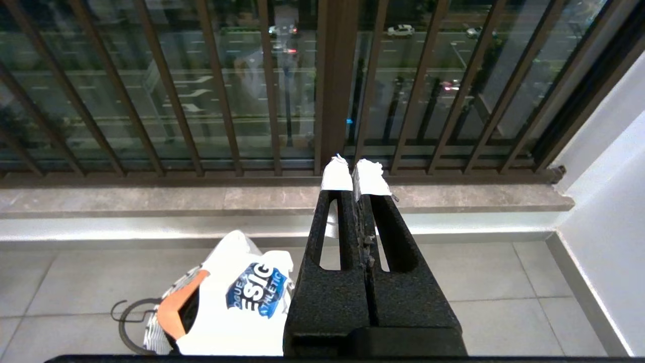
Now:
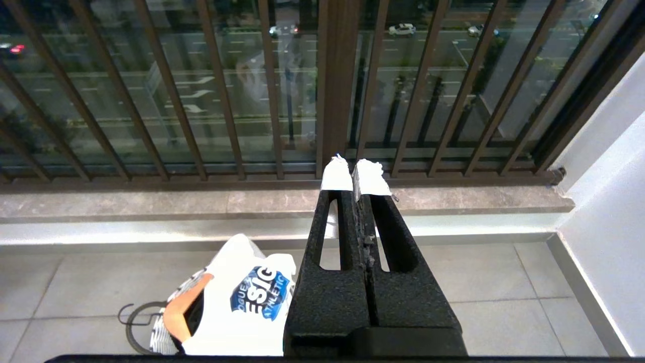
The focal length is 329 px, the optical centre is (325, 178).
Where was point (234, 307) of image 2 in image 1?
[229, 304]
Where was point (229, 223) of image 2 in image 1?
[226, 219]
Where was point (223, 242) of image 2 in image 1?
[220, 239]
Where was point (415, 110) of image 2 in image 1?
[415, 105]
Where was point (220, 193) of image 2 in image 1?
[217, 189]
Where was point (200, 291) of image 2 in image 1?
[196, 288]
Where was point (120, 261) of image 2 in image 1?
[114, 258]
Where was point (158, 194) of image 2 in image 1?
[154, 190]
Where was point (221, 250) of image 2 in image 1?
[217, 247]
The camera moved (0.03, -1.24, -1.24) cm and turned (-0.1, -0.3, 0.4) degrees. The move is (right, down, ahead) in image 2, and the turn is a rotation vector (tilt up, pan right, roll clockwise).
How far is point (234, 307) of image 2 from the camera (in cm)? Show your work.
In image 1: (229, 304)
Lens distortion: small
With the camera's turn undone = (229, 304) rotated by (0.1, 0.3, -0.4) degrees = (232, 304)
Disparity in y = 304 − 307 = -3 px, too small to triangulate
Depth by eye ≈ 73.5 cm
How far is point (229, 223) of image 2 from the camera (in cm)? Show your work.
In image 1: (226, 219)
Lens distortion: small
With the camera's turn undone = (226, 219) rotated by (0.1, 0.3, -0.4) degrees = (228, 219)
Disparity in y = 219 − 223 = -4 px, too small to triangulate
Depth by eye ≈ 115.4 cm
